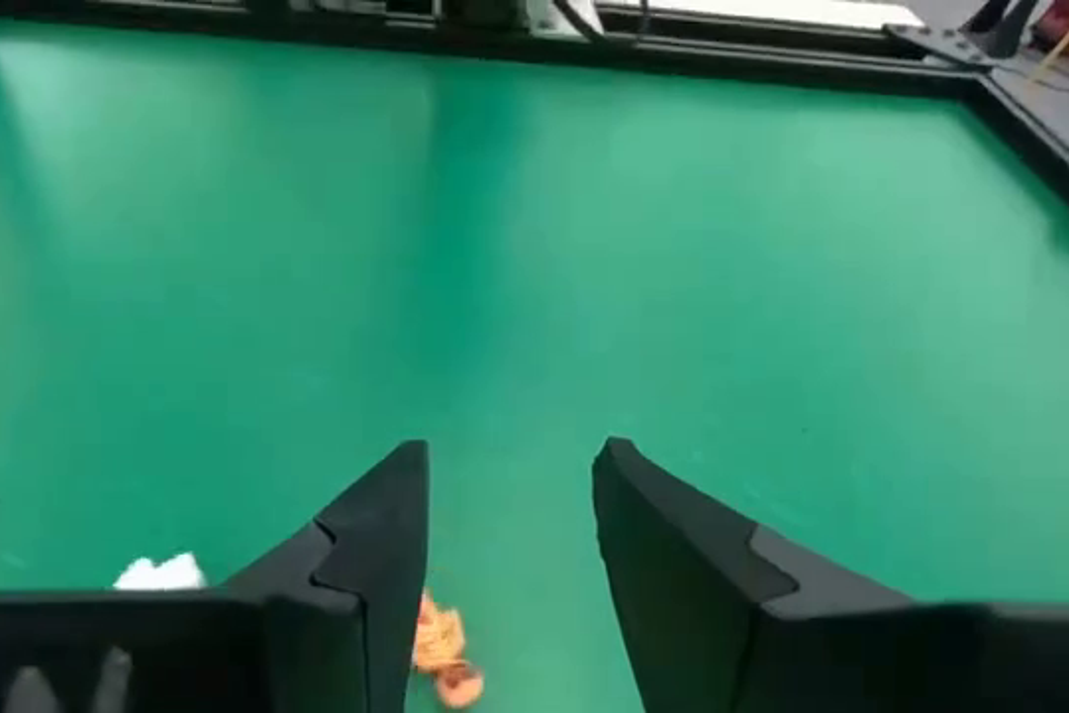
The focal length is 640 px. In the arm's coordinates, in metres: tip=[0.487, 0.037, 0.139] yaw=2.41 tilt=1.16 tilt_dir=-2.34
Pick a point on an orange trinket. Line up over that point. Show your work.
Orange trinket: pixel (442, 654)
Going straight down, the gripper lands at: (465, 683)
Offset right in the picture ≈ -0.007 m
Offset up in the picture ≈ 0.007 m
Picture right, in the arm's axes = (cos(yaw), sin(yaw)) = (cos(2.41), sin(2.41)) = (-0.744, 0.668)
Picture up, in the arm's axes = (-sin(yaw), cos(yaw)) = (-0.668, -0.744)
Move = offset right × picture right + offset up × picture up = -0.007 × (-0.744, 0.668) + 0.007 × (-0.668, -0.744) = (0.001, -0.010) m
New position = tip + move = (0.487, 0.037) + (0.001, -0.010) = (0.488, 0.027) m
Length of the move = √(0.001² + (-0.010)²) = 0.010 m
Lined up before the move (within 0.02 m)? 0.010 < 0.02, so yes
